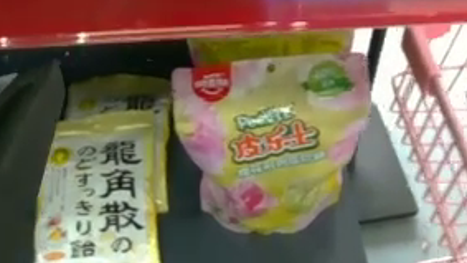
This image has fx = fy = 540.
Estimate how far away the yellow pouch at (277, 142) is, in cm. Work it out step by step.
True size ≈ 15.6 cm
Edges: (184, 146), (357, 139)
Apparent size = √((357 - 184)² + (146 - 139)²) = 173 px
Distance from the camera = focal length · true size / apparent size = 540 · 15.6 / 173 = 48.7 cm
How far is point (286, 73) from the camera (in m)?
0.468
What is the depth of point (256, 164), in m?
0.496
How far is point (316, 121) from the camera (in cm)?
47.2
